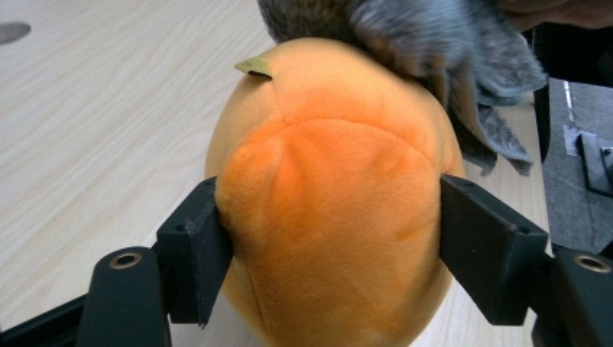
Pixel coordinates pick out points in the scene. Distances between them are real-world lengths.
The estimated distance from the spot at 181,229 to the spot at 418,198 is 2 inches.
The camera sees the spot at 52,68 at a depth of 11 inches.
The spot at 278,125 lies at a distance from the spot at 52,68 of about 13 inches.
